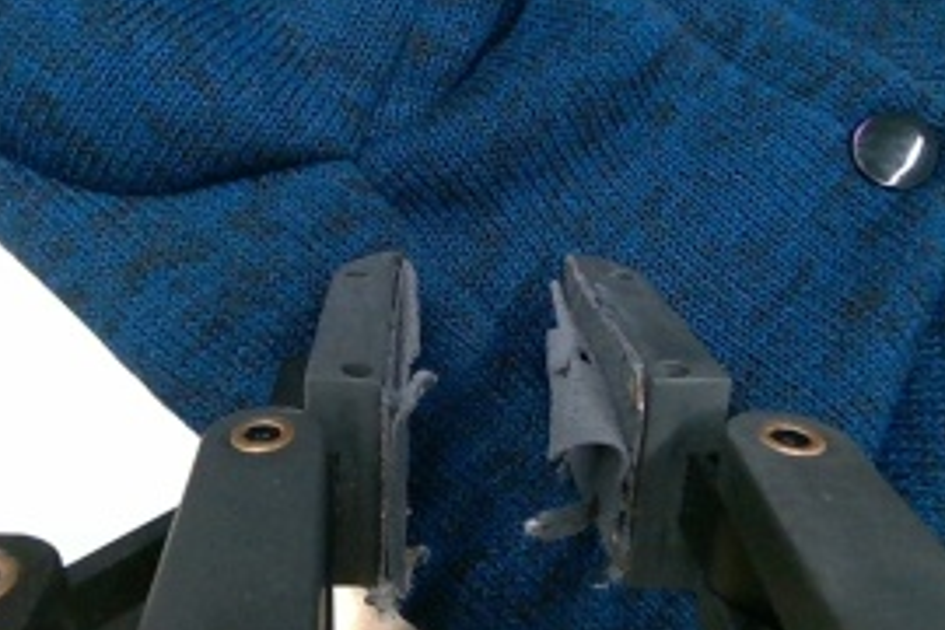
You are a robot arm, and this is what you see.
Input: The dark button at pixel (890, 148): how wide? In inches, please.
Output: 0.4 in
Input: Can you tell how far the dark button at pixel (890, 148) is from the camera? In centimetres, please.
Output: 10.1 cm
